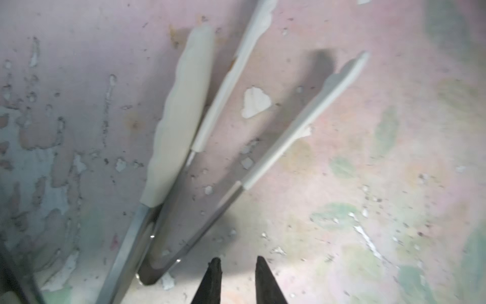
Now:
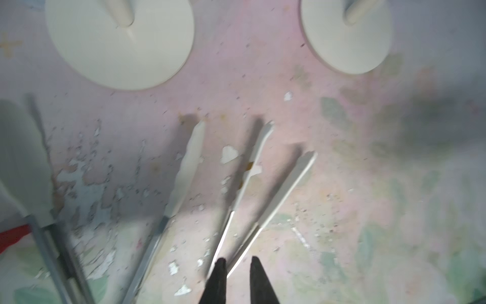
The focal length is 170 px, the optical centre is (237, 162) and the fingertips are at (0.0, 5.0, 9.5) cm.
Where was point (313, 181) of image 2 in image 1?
[398, 151]
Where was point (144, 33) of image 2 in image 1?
out of view
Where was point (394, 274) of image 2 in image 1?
out of view
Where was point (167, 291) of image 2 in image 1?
out of view
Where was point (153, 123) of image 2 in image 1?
[126, 45]
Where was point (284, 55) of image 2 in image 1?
out of view
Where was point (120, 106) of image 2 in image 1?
[68, 11]
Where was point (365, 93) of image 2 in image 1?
out of view
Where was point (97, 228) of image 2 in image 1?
[48, 218]
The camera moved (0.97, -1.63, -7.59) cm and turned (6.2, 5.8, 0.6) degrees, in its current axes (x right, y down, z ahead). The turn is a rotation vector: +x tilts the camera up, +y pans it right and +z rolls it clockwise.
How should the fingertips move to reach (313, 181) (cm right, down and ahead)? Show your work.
In image 1: (398, 151)
Lens distortion: small
With the camera's turn undone = (398, 151) rotated by (-6.2, -5.8, -0.6) degrees = (368, 168)
Disparity in x = 368 - 313 = 55 px
Pixels from centre = 368 - 237 = 131 px
Depth = (focal length * move right - pixels from centre * move ahead) / disparity = (170 * 0.97 - 131 * (-7.59)) / 55 = (164.9 - (-994.29)) / 55 = 1159.19 / 55 = 21.1 cm
Right of the camera ~ 9.5 cm
Down from the camera ~ 2.2 cm
From the fingertips = (right, down, depth) - fingertips = (9.5, 2.2, 21.1) - (0.0, 5.0, 9.5) = (9.5, -2.8, 11.6) cm
If I closed now, would that point be between the fingertips? no
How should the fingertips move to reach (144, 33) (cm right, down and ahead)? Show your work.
In image 1: out of view, so can't triangulate
Estimated depth ~ 17.6 cm
Right of the camera ~ -9.7 cm
Down from the camera ~ -12.5 cm
From the fingertips = (right, down, depth) - fingertips = (-9.7, -12.5, 17.6) - (0.0, 5.0, 9.5) = (-9.7, -17.5, 8.1) cm
If I closed now, would that point be between the fingertips? no
